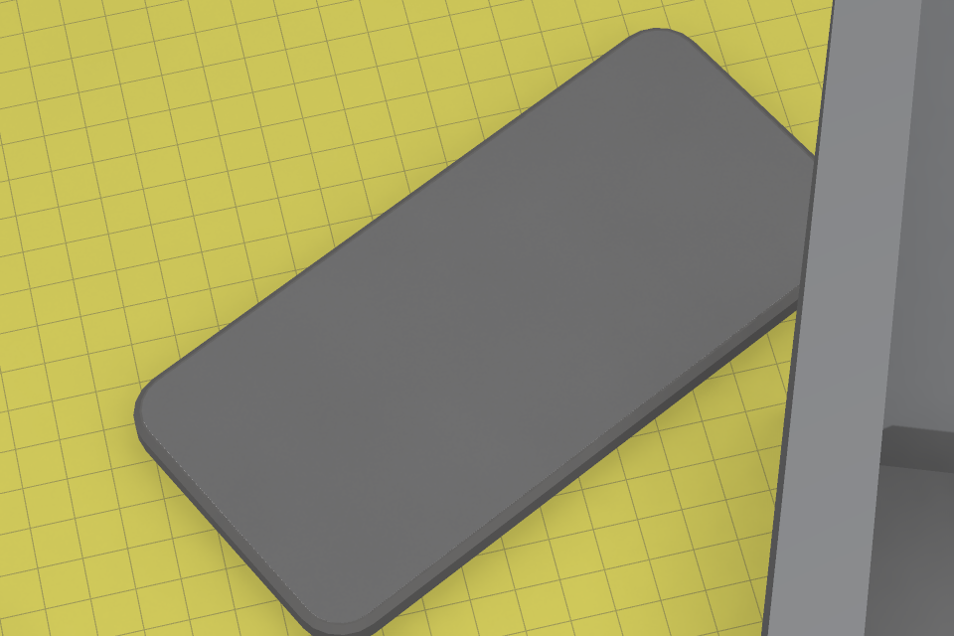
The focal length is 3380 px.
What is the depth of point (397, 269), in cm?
75.0
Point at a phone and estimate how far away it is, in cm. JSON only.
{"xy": [489, 335], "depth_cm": 74.1}
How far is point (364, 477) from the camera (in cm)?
72.5
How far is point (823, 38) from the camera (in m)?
0.787
